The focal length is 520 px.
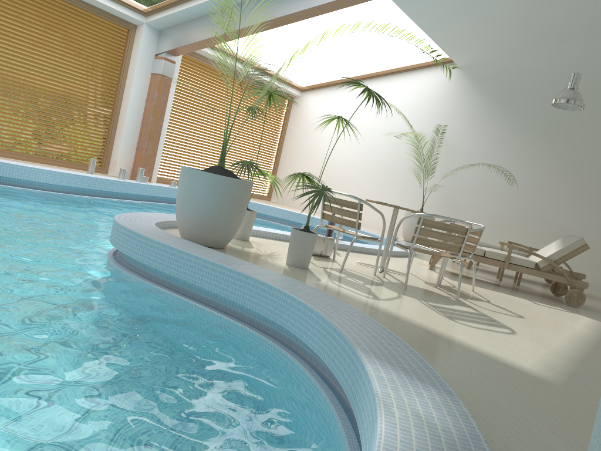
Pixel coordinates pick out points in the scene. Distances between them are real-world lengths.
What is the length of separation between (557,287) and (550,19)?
17.4 ft

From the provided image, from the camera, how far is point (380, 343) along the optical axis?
2.48 meters

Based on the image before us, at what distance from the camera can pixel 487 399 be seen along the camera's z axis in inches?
90.3

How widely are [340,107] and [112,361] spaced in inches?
476

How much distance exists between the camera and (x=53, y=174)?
779cm

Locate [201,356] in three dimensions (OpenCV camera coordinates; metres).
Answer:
(-0.52, 0.68, 2.72)

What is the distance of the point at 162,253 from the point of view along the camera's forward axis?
385cm

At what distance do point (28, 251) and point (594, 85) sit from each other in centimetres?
1064

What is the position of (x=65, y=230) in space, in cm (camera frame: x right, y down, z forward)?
(-235, 5, 521)

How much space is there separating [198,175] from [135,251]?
836 millimetres

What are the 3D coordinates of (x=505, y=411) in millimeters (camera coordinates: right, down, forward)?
(860, 781, 2190)

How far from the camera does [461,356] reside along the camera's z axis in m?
2.91

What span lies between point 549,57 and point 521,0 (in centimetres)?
253

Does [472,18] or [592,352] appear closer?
[592,352]

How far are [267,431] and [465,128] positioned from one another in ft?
35.8

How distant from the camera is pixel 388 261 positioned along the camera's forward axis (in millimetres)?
5211

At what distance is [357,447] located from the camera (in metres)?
2.11

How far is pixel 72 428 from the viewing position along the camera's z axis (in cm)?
179

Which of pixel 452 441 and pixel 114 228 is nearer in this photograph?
pixel 452 441

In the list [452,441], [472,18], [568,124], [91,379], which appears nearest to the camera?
[452,441]

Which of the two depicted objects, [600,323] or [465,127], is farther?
[465,127]

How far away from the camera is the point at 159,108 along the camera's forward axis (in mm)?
10503

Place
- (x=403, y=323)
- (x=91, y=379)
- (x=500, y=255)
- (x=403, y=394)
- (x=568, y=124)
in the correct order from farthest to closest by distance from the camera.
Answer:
1. (x=568, y=124)
2. (x=500, y=255)
3. (x=403, y=323)
4. (x=91, y=379)
5. (x=403, y=394)
